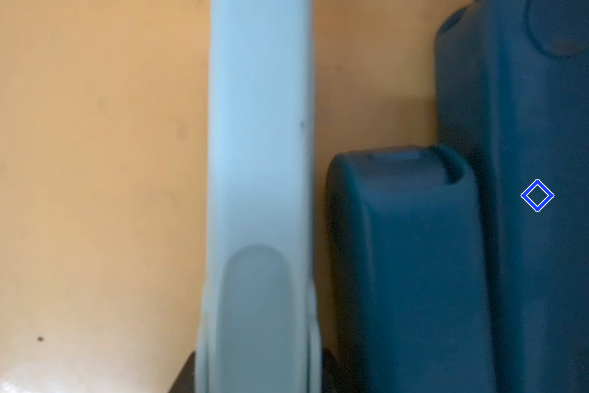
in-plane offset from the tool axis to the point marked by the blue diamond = right by 5.8 cm and up by 5.4 cm
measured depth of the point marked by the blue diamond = 7.0 cm
